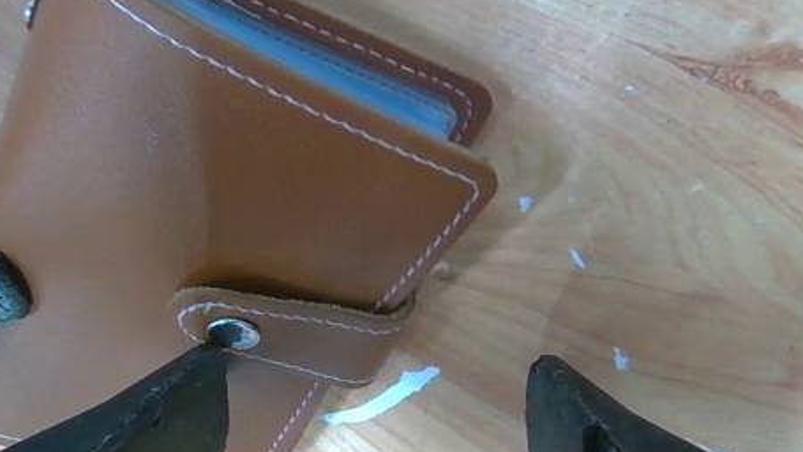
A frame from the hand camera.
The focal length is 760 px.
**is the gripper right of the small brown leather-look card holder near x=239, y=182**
yes

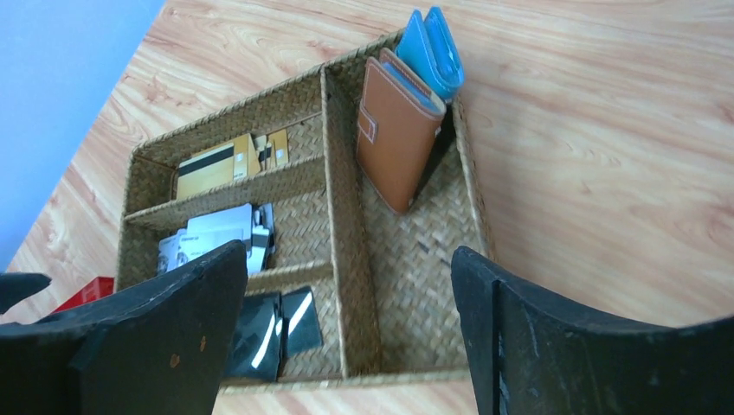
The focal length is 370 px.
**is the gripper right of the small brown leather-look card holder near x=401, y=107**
no

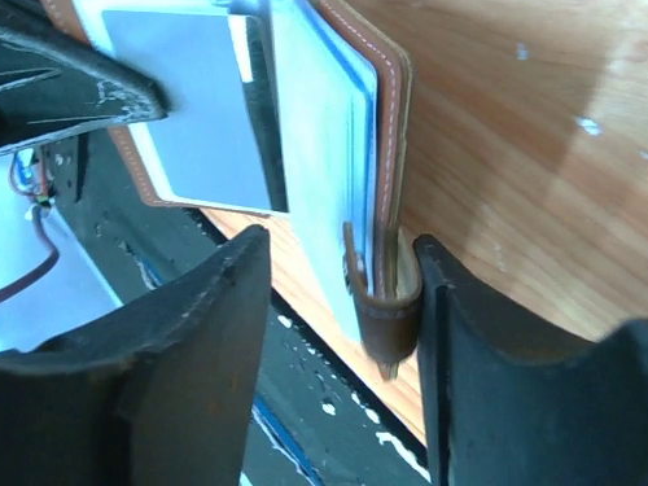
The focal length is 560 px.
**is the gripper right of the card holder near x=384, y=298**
no

